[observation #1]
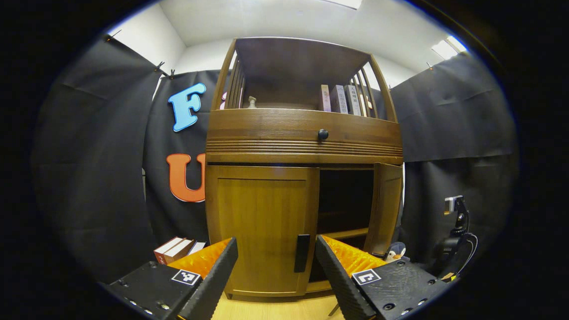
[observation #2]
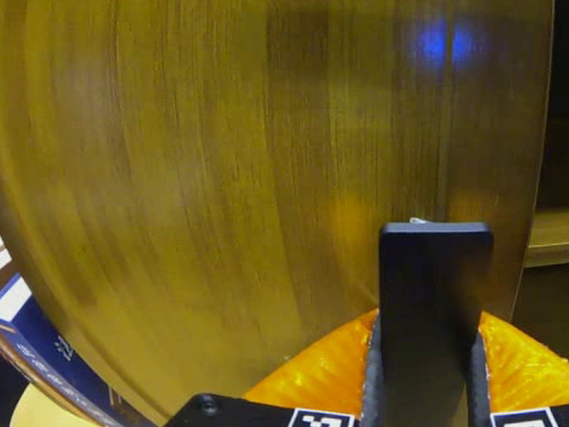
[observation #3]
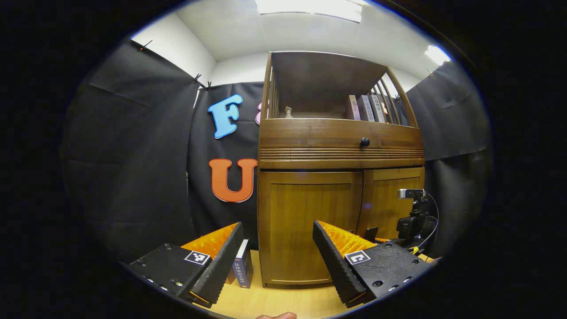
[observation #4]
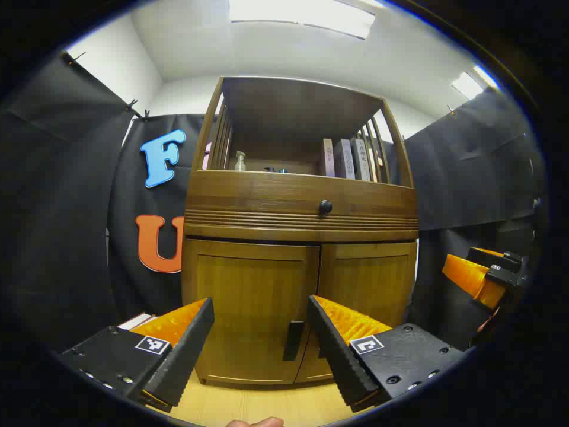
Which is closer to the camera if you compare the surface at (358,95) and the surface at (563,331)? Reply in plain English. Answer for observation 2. The surface at (358,95), it seems.
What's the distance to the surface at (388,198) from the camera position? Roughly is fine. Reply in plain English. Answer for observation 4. 39 centimeters, roughly.
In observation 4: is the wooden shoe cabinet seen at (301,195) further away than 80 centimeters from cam no
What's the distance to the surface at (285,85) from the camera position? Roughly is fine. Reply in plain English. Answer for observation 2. Somewhere near 11 centimeters.
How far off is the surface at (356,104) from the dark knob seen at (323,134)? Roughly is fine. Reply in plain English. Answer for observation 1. About 41 centimeters, straight-line.
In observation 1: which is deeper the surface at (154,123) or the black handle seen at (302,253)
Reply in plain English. The surface at (154,123).
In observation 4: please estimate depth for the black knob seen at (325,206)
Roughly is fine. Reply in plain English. About 34 centimeters from the camera.
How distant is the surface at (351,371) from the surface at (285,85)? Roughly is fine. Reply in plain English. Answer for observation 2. ~10 centimeters
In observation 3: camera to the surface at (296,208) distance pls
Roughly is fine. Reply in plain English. 31 centimeters, roughly.
